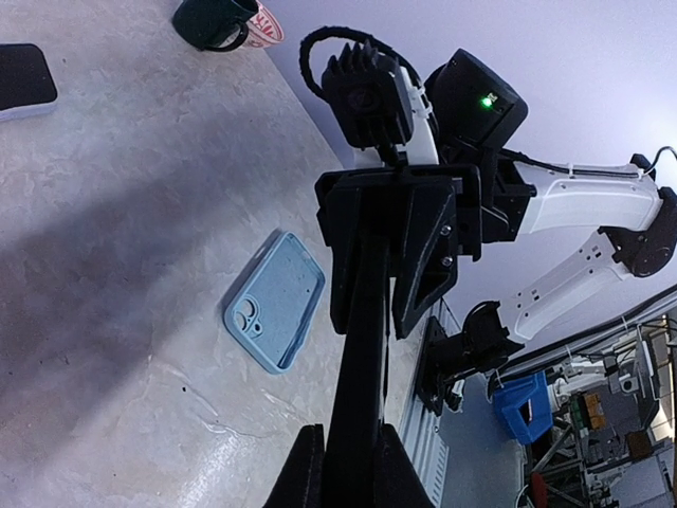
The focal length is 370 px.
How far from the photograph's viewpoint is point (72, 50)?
9.68 inches

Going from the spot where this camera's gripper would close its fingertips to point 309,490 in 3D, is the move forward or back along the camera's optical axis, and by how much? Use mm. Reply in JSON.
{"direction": "back", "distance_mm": 33}

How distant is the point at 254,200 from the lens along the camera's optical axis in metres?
0.392

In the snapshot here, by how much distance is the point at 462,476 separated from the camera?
496mm

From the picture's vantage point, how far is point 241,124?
43.5 centimetres

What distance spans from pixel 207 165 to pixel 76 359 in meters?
0.231

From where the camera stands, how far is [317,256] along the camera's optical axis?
1.471 ft

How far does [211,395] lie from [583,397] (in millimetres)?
4137

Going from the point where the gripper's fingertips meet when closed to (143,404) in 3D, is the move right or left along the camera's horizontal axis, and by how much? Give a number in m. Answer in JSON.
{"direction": "left", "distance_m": 0.125}

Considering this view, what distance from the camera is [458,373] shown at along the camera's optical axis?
1.784 feet

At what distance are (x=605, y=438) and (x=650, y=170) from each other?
379.5 centimetres

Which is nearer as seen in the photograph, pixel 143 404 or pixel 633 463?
pixel 143 404

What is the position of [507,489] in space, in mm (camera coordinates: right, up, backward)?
(360, -503, -637)

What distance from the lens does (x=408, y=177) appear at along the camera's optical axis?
20.4cm

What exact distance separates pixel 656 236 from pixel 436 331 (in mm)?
403

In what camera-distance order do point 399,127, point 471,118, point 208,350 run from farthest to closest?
1. point 208,350
2. point 471,118
3. point 399,127

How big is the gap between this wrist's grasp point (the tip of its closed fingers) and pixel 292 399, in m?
0.232

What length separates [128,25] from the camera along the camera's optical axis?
0.321 metres

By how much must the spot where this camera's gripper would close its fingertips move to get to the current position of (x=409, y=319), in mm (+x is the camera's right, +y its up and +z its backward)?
(33, 19, -84)

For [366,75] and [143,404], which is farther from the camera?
[143,404]

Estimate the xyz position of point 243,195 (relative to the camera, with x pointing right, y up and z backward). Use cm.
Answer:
(-10.0, 6.2, -37.9)

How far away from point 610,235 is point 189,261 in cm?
47.2

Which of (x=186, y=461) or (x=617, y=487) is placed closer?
(x=186, y=461)

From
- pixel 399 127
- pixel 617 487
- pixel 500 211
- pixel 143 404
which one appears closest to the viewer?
pixel 399 127

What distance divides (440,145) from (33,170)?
29.2cm

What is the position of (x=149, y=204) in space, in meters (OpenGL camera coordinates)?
(-0.152, 0.040, -0.272)

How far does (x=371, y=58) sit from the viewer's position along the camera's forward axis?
0.489 ft
